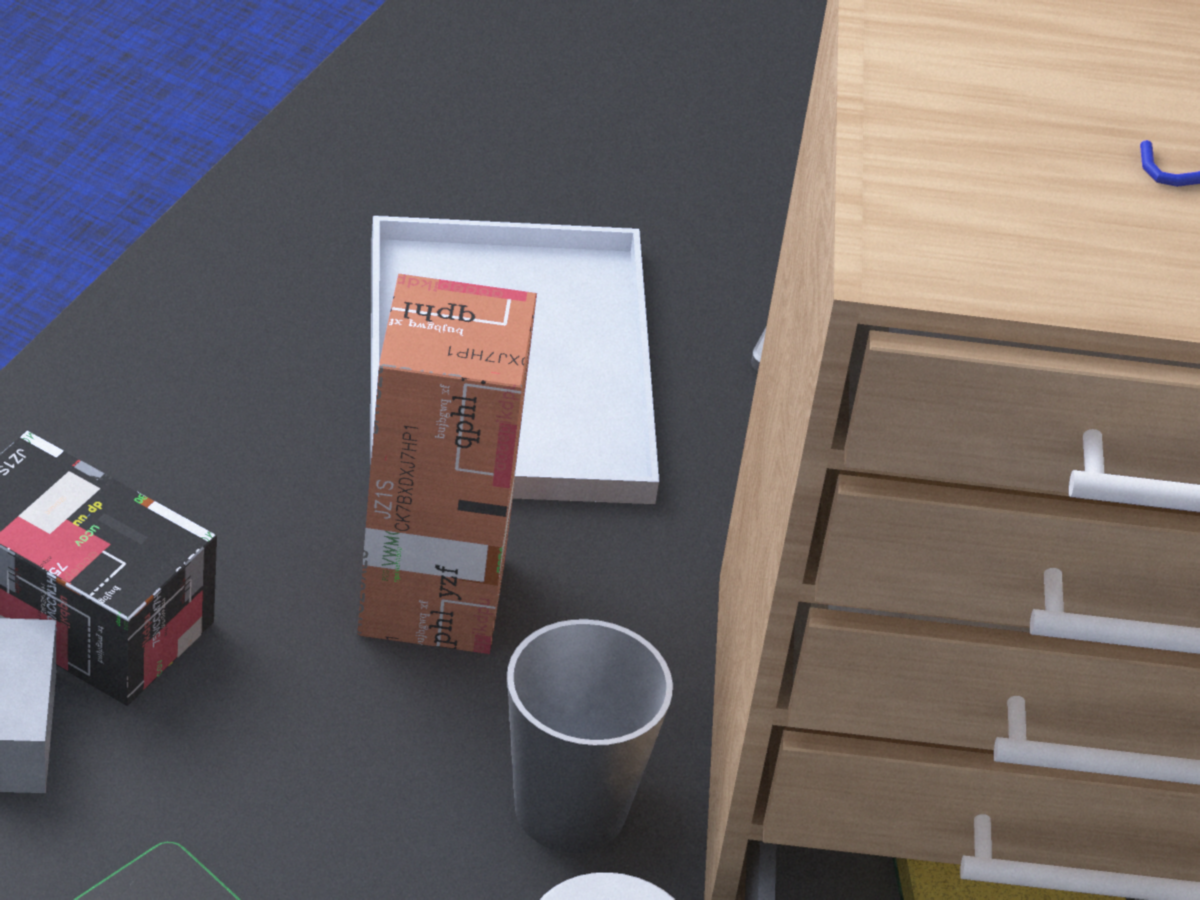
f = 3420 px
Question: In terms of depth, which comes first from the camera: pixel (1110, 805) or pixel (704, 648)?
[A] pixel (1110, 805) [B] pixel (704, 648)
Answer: [A] pixel (1110, 805)

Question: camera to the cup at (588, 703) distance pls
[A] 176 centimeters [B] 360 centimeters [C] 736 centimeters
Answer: [A] 176 centimeters

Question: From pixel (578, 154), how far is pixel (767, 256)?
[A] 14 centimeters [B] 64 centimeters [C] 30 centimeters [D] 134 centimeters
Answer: [A] 14 centimeters

